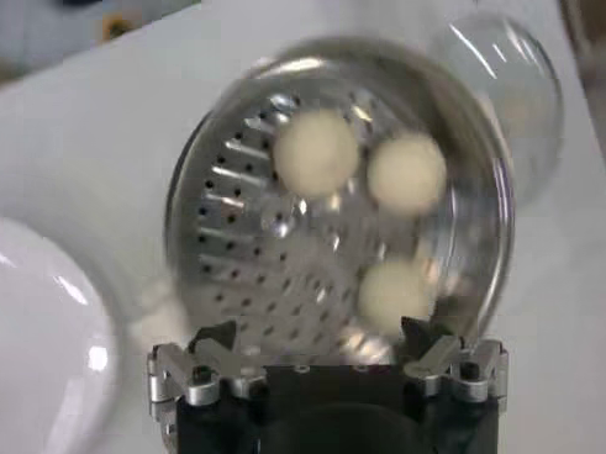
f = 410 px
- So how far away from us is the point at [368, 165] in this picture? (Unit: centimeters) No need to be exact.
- Roughly 38 cm.
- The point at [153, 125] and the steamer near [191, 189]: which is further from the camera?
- The point at [153, 125] is further away.
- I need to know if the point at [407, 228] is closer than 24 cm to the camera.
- no
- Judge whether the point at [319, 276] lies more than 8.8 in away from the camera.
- yes
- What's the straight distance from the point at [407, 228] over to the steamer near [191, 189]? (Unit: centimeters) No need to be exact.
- Around 21 cm.
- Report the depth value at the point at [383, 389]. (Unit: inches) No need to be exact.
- 6 in.
